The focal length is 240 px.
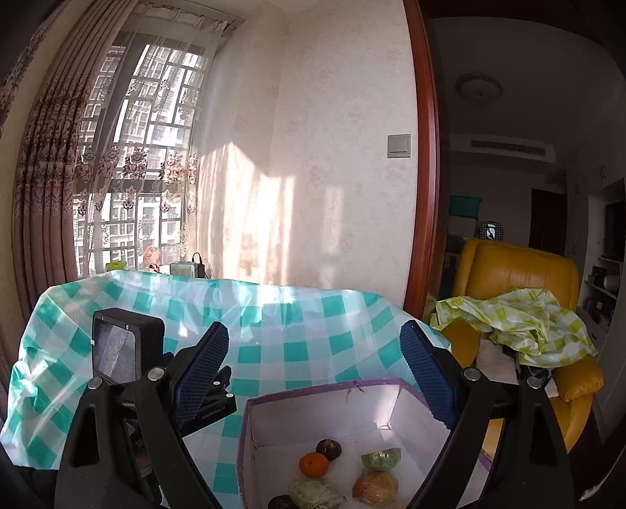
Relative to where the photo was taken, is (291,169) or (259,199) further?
(259,199)

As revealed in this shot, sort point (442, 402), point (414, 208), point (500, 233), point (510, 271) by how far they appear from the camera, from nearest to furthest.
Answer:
1. point (442, 402)
2. point (414, 208)
3. point (510, 271)
4. point (500, 233)

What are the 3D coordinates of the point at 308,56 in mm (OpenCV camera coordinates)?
(-32, -1071, 938)

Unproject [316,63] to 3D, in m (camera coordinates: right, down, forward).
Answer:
(0.009, -0.977, 0.910)

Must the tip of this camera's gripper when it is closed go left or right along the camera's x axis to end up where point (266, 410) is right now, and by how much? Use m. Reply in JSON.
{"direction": "left", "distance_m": 0.067}

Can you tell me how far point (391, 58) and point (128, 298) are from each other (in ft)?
4.095

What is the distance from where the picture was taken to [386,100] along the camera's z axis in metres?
0.729

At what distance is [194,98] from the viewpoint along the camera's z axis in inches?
44.60

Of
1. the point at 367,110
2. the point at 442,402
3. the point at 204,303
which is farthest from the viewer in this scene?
the point at 367,110

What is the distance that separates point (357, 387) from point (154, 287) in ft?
1.958

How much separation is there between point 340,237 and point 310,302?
1.233ft

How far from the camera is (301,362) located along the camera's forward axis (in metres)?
0.525

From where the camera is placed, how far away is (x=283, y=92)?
3.525ft

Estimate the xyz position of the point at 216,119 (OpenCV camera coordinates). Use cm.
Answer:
(-53.6, -77.1, 108.7)

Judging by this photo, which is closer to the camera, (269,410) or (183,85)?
(269,410)

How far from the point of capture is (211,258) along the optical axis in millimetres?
1169

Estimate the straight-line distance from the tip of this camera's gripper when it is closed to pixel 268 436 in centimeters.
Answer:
28.9

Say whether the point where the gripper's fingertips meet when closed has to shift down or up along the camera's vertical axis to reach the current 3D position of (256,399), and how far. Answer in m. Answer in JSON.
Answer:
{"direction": "down", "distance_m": 0.143}

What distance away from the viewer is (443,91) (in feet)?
2.299

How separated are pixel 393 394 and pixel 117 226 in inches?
58.95

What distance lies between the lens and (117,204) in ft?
3.177

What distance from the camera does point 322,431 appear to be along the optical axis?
0.316 m

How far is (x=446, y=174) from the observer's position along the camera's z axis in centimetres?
73.4

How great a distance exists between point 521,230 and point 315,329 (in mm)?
4499

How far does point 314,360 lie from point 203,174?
1159 mm

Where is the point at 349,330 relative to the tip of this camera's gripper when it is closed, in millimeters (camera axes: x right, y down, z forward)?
(85, 137, 443)
